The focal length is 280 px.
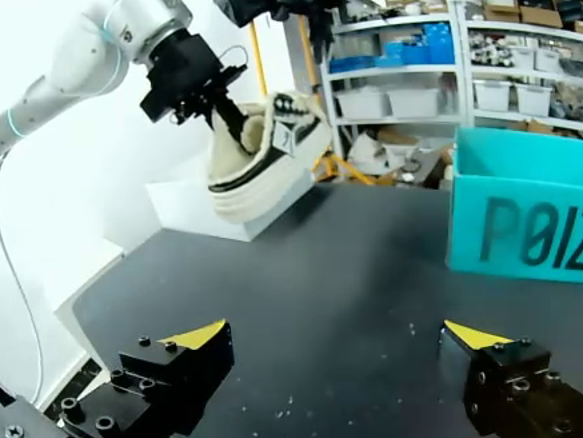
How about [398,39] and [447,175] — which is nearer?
[447,175]

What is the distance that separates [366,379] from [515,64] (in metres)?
2.289

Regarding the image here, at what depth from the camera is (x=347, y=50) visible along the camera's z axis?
2.382 m

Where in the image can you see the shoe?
(259, 152)

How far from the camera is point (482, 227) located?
1.022ft

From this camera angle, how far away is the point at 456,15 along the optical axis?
139.4 centimetres

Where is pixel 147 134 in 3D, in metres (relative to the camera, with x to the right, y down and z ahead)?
(-0.905, -0.517, 1.531)

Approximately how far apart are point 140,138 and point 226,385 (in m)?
1.624

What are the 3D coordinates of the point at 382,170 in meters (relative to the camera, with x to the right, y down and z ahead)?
(0.836, -0.463, 2.516)

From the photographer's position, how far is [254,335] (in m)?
0.365

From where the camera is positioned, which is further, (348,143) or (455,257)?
(348,143)

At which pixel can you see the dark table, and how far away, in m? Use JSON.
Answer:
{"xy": [350, 273], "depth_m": 0.432}

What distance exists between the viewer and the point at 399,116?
6.936 ft

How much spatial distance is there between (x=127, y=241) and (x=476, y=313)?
5.653 ft

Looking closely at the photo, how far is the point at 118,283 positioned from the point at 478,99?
7.715ft

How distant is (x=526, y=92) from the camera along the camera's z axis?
1.355 m

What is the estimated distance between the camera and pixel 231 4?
4.023ft

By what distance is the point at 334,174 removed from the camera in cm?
250.4
